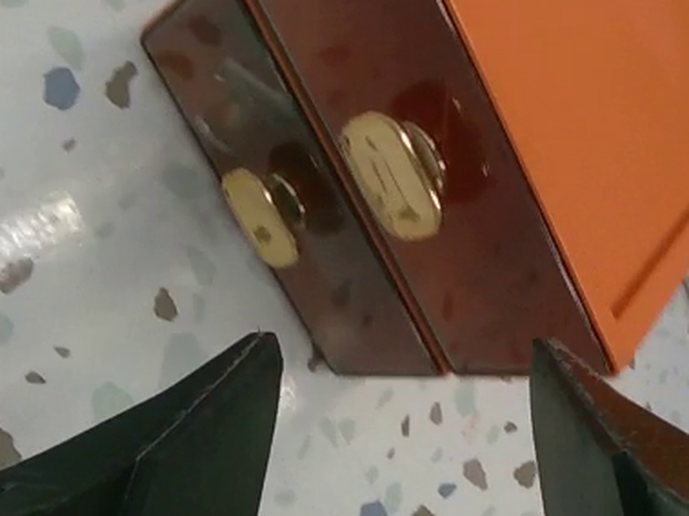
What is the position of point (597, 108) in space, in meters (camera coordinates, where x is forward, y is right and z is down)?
(0.217, 0.081, -0.048)

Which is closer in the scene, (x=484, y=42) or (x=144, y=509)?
(x=144, y=509)

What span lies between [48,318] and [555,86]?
0.609ft

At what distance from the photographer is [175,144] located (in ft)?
0.95

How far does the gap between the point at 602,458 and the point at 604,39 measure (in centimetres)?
18.1

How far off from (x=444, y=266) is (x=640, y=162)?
7.7 cm

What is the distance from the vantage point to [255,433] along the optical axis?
5.13 inches

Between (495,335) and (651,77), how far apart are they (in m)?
0.11

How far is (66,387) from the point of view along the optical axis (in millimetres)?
257

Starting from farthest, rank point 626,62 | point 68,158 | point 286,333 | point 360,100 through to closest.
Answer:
point 286,333, point 68,158, point 626,62, point 360,100

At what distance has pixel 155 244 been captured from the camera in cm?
28.1

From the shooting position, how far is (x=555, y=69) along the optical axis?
20.5cm

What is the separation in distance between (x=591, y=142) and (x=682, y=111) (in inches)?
2.63

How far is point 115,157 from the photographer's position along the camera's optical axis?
276 mm

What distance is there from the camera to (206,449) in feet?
0.34

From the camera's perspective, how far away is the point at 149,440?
0.305 feet

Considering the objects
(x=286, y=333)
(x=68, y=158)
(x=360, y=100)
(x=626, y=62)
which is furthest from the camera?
(x=286, y=333)

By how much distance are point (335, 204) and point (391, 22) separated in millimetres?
75

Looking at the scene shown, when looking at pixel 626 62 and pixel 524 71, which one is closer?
pixel 524 71

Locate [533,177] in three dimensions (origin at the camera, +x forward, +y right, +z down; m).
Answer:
(0.188, 0.052, -0.022)

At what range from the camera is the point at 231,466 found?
116 mm

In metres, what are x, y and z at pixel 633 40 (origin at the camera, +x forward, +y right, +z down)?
(0.236, 0.102, -0.077)

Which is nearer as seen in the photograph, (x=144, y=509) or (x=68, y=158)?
(x=144, y=509)
